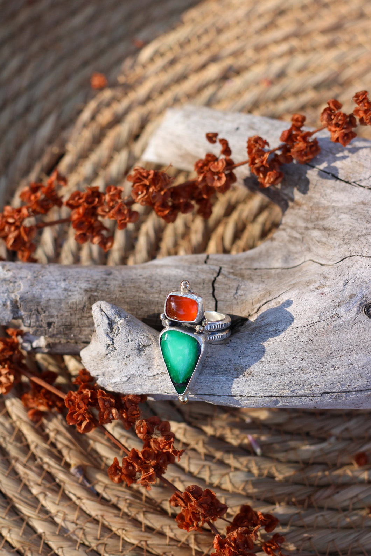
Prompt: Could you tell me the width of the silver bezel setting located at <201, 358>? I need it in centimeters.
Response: The silver bezel setting located at <201, 358>: about 1.3 cm.

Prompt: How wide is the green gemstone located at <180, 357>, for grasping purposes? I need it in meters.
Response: Around 0.011 m, I'd say.

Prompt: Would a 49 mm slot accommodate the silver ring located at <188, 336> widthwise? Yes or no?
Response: Yes

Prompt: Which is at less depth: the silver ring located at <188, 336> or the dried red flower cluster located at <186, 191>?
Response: Closer: the silver ring

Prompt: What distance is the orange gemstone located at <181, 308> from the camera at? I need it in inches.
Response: 8.9 in, roughly.

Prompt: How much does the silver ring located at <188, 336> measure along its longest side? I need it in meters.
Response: I'd put the silver ring located at <188, 336> at 0.037 m.

